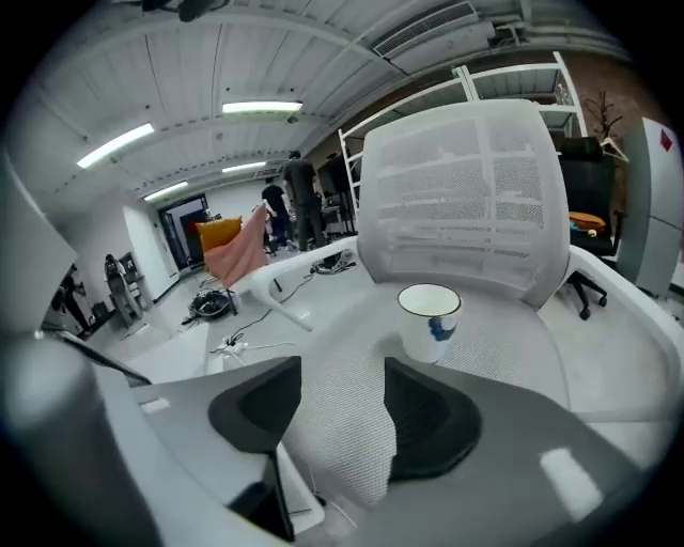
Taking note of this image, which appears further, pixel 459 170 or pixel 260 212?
pixel 260 212

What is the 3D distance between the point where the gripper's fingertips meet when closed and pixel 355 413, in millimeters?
130

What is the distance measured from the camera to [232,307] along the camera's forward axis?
1292 mm

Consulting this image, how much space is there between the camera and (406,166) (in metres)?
0.32

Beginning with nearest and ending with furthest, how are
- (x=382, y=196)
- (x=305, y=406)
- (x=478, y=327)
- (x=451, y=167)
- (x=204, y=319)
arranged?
(x=305, y=406)
(x=478, y=327)
(x=451, y=167)
(x=382, y=196)
(x=204, y=319)

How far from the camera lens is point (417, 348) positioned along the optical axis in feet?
0.62

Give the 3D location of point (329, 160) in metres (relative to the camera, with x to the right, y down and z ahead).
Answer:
(-0.248, -2.399, 2.884)

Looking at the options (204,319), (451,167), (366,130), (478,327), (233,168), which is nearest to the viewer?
(478,327)

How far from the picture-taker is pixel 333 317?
101.6 centimetres

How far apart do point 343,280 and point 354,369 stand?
128.9 cm

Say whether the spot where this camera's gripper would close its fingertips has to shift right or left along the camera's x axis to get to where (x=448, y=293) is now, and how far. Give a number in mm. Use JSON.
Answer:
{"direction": "right", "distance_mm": 148}

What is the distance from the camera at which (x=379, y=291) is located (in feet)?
1.34

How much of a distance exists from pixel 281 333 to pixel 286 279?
1005mm

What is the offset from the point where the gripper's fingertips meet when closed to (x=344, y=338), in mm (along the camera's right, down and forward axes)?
(12, 58, 180)

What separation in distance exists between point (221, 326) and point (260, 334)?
498 millimetres

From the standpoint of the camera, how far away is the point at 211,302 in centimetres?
136.5

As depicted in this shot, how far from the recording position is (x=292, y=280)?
1780 mm

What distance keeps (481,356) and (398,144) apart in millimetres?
465

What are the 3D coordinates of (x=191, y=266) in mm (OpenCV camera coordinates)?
(-2751, -204, 2331)

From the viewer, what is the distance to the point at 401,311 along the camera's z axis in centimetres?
18.8

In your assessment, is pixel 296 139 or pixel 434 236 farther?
pixel 296 139

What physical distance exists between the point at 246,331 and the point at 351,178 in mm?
2603

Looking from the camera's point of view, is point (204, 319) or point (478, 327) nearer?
point (478, 327)

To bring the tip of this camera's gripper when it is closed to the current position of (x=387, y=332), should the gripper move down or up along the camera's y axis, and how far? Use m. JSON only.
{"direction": "down", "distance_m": 0.045}

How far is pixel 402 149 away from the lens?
1.026 feet

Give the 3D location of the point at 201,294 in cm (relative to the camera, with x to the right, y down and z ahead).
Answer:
(-155.8, 18.5, 145.8)

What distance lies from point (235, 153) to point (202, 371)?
5.19m
